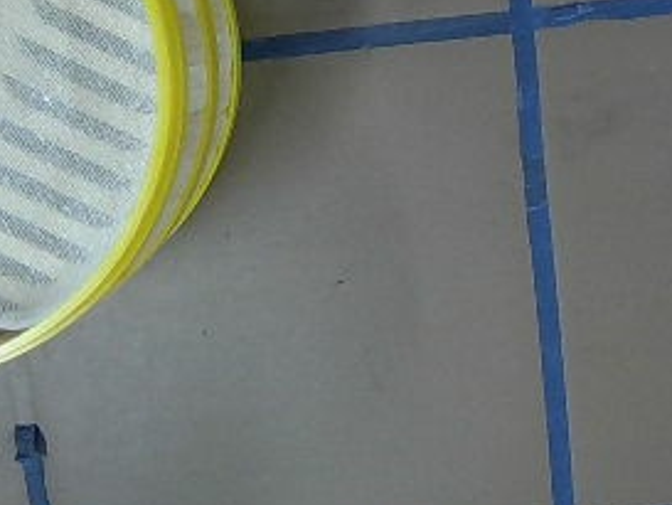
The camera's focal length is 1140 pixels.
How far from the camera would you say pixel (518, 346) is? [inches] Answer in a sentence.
That's 20.6 in.

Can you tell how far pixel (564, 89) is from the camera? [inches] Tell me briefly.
Roughly 19.5 in from the viewpoint.

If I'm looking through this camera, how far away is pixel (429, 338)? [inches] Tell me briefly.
About 20.8 in.

